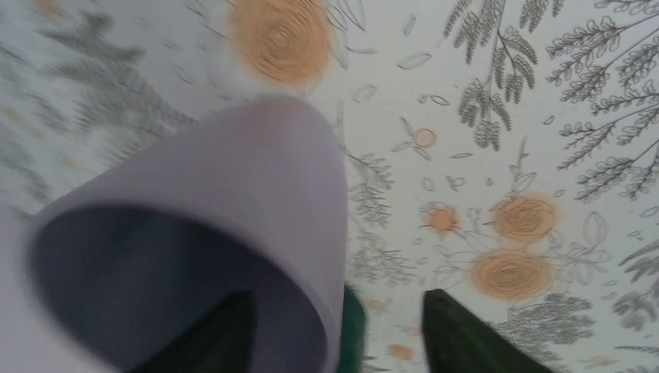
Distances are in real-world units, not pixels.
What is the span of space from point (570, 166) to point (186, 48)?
180mm

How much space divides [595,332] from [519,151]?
134 mm

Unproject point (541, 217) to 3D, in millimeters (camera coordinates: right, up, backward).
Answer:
(101, -16, -160)

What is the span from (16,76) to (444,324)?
0.853ft

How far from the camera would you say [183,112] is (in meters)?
0.179

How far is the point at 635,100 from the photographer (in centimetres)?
12.2

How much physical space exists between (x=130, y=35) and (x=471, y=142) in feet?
0.550

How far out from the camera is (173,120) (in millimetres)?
185

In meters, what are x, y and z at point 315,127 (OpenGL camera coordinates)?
(-0.008, 0.028, -0.161)

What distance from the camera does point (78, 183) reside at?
0.242 m

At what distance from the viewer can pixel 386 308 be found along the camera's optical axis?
23.2 cm

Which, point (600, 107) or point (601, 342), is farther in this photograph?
point (601, 342)

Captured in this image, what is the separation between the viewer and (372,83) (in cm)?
14.4

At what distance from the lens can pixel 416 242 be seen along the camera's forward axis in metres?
0.190

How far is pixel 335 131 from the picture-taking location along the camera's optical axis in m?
0.162

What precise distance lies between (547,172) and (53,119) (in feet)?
0.915

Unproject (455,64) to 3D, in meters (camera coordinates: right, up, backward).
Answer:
(0.049, 0.047, -0.131)

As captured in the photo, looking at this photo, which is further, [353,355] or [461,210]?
[353,355]

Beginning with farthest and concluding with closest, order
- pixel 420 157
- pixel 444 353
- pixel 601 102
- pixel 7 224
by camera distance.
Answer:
pixel 7 224 > pixel 420 157 > pixel 601 102 > pixel 444 353

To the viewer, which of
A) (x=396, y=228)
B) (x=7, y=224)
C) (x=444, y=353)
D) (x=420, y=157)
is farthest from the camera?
(x=7, y=224)

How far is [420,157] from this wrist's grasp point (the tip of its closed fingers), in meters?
0.089

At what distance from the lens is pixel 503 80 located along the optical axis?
13.0 cm

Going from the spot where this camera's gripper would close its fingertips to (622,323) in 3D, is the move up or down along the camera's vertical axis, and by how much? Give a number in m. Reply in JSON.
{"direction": "down", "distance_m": 0.042}

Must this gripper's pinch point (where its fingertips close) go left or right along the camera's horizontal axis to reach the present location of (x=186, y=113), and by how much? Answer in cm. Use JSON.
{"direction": "left", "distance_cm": 7.9}

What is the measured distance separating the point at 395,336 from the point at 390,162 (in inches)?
5.92

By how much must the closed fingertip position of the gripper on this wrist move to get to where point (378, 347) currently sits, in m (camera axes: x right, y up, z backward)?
(0.036, -0.093, -0.169)
